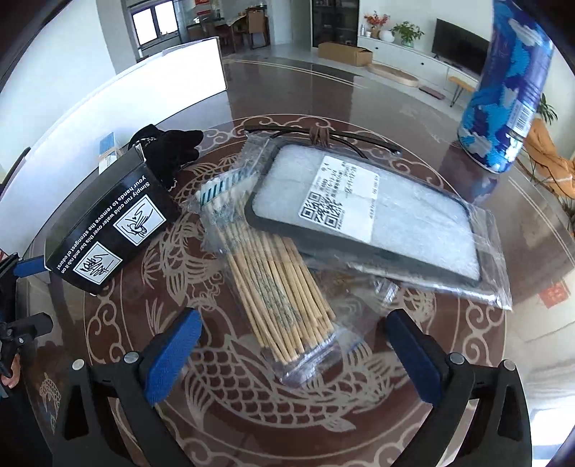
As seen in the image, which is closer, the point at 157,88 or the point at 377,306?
the point at 377,306

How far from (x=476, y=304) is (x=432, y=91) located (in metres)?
2.61

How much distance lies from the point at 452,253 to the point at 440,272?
0.02 m

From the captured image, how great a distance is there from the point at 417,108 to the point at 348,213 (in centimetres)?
28.8

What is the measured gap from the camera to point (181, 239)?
5.80 inches

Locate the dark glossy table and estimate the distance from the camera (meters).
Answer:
[359,93], 0.270 meters

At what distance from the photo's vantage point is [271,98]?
0.26 meters

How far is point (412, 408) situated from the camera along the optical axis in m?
0.09

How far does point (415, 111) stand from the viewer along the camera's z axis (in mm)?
247

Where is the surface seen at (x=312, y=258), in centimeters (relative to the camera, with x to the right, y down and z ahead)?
(1.2, 0.7, 11.7)

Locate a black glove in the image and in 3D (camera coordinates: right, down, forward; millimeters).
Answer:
(173,151), at (-108, -86, 168)

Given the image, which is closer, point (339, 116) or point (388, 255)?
point (388, 255)

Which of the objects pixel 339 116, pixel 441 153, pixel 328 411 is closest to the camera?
pixel 328 411

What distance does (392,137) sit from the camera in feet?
0.67

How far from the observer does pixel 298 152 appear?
0.472 ft

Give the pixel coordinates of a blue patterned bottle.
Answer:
(507, 90)

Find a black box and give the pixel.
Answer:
(111, 230)

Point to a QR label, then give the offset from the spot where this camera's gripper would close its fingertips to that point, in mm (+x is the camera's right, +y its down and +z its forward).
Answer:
(363, 216), offset (40, -53, -9)

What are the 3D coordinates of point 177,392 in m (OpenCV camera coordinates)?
(-0.066, 0.086, 0.096)

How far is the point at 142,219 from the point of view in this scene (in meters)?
0.13

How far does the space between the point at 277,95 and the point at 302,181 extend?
229 millimetres

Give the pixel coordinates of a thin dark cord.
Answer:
[323, 135]

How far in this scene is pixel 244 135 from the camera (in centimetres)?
21.0
